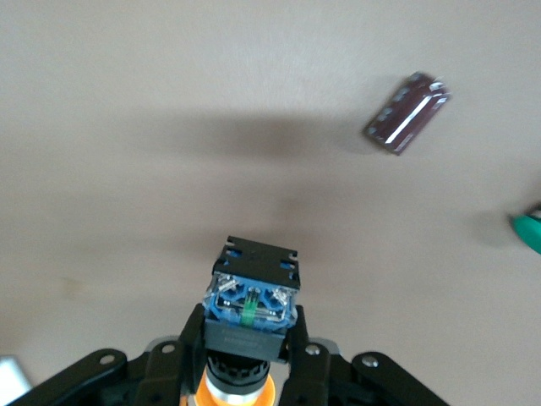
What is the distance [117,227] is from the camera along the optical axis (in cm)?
27.9

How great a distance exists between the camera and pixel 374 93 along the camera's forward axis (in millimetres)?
237

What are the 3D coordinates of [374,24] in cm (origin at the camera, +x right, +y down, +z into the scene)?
(7.1, -12.4, 22.4)

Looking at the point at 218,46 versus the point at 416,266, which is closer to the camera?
the point at 218,46

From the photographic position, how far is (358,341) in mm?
305

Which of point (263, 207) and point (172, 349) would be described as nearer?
point (172, 349)

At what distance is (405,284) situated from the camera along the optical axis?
0.285m

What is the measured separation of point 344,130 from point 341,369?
0.177 metres

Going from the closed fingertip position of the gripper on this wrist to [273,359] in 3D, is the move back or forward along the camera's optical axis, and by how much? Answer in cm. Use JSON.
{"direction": "back", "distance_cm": 3.1}

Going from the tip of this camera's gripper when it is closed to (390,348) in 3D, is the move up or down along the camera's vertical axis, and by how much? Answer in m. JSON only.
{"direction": "down", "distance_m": 0.076}

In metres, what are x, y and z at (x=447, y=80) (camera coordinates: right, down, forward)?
(0.126, -0.089, 0.233)

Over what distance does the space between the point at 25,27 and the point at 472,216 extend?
0.367 m

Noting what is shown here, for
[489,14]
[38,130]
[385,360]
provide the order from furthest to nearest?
1. [38,130]
2. [489,14]
3. [385,360]

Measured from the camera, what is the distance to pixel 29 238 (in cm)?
28.5

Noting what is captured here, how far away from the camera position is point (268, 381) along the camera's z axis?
160 millimetres

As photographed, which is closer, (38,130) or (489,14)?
(489,14)

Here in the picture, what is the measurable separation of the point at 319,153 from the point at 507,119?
0.140m

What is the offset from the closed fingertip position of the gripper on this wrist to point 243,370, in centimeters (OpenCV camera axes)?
(-0.2, 1.0, -2.7)

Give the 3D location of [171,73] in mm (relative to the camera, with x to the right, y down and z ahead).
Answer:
(-74, -96, 239)

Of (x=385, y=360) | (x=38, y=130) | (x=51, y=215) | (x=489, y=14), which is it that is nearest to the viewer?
(x=385, y=360)

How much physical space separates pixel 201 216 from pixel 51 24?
0.575 ft

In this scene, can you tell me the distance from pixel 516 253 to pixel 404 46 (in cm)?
19.3

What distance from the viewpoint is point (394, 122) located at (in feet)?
0.726

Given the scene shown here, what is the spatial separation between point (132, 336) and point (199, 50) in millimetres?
264

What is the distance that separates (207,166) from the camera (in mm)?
259

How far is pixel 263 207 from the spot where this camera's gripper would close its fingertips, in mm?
119

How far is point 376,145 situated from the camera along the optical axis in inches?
9.80
